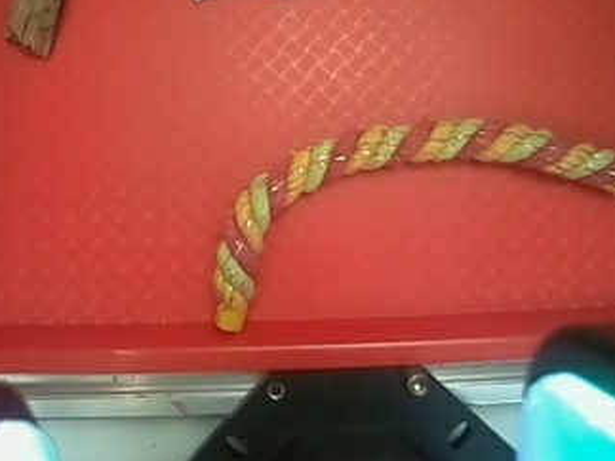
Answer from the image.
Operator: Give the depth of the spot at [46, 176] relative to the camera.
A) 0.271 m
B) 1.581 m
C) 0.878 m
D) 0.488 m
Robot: A)
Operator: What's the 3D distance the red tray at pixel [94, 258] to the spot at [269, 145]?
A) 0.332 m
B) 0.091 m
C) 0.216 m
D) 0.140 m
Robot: B)
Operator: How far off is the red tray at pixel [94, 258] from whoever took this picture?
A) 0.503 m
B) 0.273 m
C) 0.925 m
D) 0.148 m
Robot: B)
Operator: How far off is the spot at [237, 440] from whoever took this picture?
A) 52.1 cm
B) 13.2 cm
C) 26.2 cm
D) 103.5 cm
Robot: C)
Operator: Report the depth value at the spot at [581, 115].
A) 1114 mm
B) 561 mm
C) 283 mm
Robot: C)
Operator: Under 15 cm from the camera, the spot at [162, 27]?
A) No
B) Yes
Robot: A)
